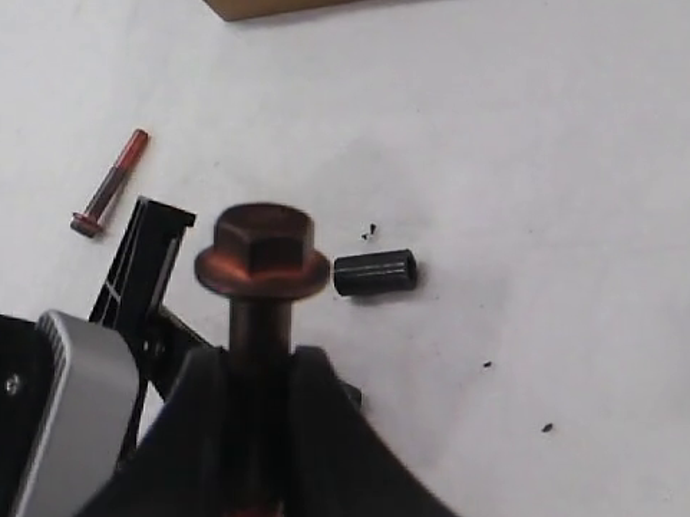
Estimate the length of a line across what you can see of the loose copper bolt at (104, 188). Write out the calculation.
Actual span ≈ 7.0 cm
Opposite edges: (82, 234), (135, 129)
Span in the image = √((135 - 82)² + (234 - 129)²) = 118 px
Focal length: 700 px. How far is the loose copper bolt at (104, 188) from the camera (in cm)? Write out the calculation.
Depth = focal length · actual span / span in the image = 700 · 7.0 / 118 = 41.5 cm
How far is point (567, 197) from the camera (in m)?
0.288
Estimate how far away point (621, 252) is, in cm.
27.0
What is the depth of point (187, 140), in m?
0.410
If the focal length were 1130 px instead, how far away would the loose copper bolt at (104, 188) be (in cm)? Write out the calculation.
Depth = focal length · actual span / span in the image = 1130 · 7.0 / 118 = 67.0 cm
